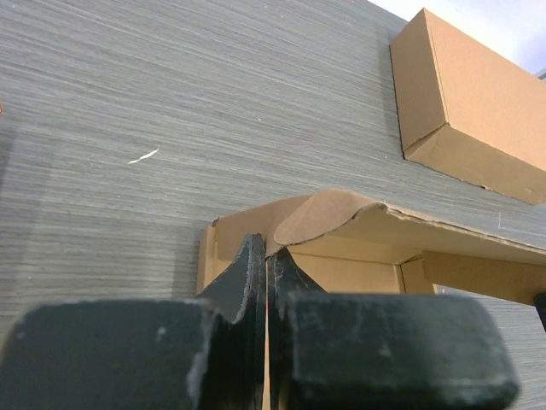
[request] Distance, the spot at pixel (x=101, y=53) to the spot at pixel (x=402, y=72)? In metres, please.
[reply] roughly 0.344 m
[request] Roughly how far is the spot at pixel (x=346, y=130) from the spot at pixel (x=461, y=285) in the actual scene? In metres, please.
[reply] roughly 0.188 m
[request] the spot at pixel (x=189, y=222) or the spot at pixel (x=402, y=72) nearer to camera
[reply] the spot at pixel (x=189, y=222)
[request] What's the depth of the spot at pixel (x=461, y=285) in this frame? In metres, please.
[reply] roughly 0.258 m
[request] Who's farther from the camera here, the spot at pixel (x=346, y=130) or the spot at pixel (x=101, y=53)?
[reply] the spot at pixel (x=346, y=130)
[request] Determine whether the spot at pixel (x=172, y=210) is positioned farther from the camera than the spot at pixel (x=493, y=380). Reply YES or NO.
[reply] YES
